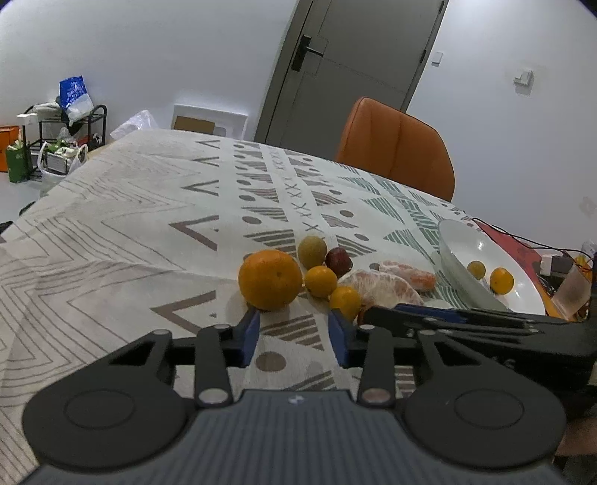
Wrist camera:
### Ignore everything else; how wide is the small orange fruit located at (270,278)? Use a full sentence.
A grasp on the small orange fruit located at (270,278) requires a jaw opening of about 4.2 centimeters.

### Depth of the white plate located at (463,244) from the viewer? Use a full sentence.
From where the picture was taken, the white plate located at (463,244) is about 36.4 centimeters away.

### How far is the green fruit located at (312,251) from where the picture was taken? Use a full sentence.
The scene depth at the green fruit located at (312,251) is 23.2 centimeters.

